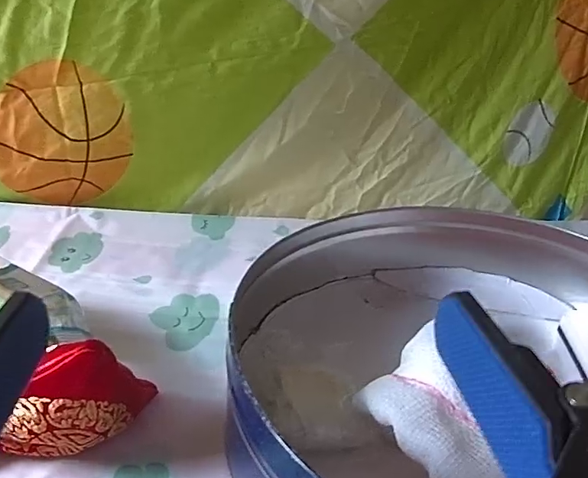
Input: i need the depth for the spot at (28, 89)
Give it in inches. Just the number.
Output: 13
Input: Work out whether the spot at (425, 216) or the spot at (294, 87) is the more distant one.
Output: spot at (294, 87)
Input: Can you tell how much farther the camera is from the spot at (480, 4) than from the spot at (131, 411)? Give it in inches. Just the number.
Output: 7
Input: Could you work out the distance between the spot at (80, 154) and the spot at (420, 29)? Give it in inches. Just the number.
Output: 13
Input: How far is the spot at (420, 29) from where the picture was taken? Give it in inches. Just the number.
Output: 15
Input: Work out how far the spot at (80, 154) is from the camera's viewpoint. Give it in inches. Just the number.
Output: 15
